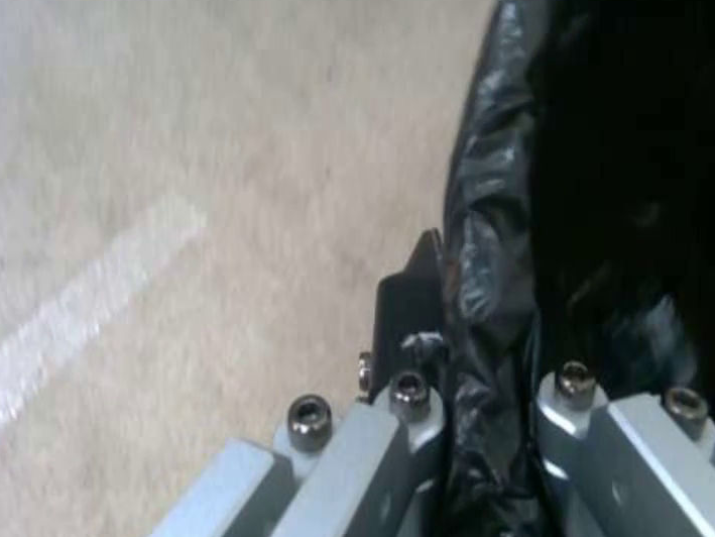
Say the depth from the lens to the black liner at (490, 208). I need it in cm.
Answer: Approximately 10.9 cm.
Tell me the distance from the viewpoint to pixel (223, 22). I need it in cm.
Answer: 51.1 cm from the camera.
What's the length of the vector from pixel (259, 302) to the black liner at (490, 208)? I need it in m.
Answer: They're about 0.300 m apart.
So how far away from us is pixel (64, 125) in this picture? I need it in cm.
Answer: Close to 46.3 cm.
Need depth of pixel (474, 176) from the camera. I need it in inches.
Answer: Roughly 4.4 in.
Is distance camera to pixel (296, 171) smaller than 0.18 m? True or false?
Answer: false
